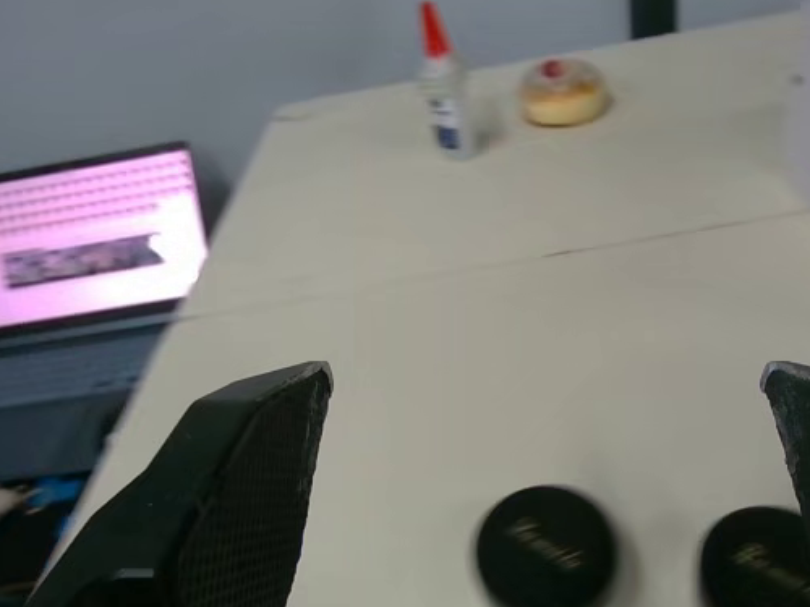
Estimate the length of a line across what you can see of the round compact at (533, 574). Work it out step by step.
Actual size ≈ 4.9 cm
Endpoints: (488, 597), (614, 534)
Size in the image = √((614 - 488)² + (597 - 534)²) = 141 px
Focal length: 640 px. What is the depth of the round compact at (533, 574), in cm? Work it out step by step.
Depth = focal length · actual size / size in the image = 640 · 4.9 / 141 = 22.2 cm
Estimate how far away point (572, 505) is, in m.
0.23
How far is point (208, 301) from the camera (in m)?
0.45
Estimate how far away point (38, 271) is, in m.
0.74
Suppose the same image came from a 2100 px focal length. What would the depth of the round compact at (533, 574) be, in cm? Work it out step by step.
Depth = focal length · actual size / size in the image = 2100 · 4.9 / 141 = 73.0 cm
